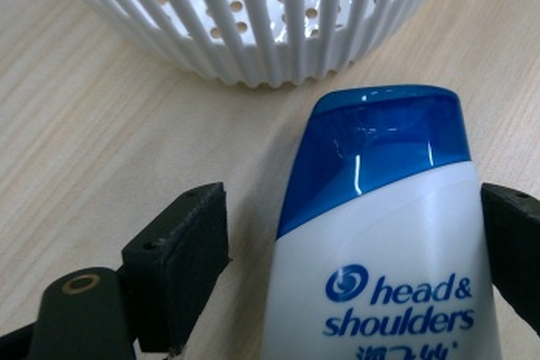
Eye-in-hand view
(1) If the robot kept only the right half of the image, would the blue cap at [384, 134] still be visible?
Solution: yes
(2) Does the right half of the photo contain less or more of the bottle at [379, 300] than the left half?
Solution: more
